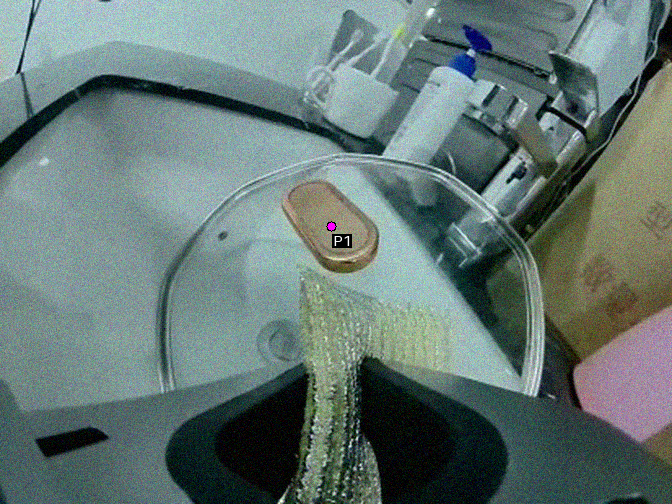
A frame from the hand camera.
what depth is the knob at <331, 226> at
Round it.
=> 13 centimetres
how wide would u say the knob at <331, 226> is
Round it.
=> 4 centimetres
